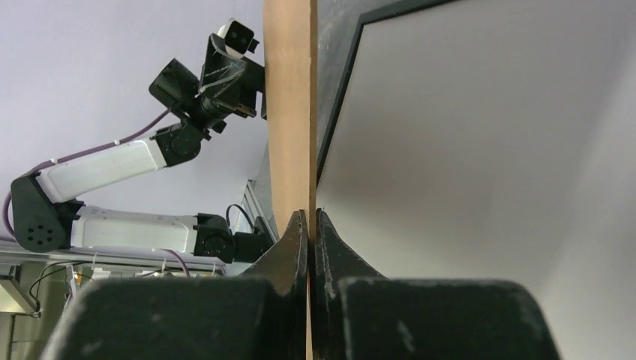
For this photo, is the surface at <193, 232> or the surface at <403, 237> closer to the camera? the surface at <403, 237>
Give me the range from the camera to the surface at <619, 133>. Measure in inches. ~7.0 inches
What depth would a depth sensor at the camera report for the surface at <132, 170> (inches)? ~20.5 inches
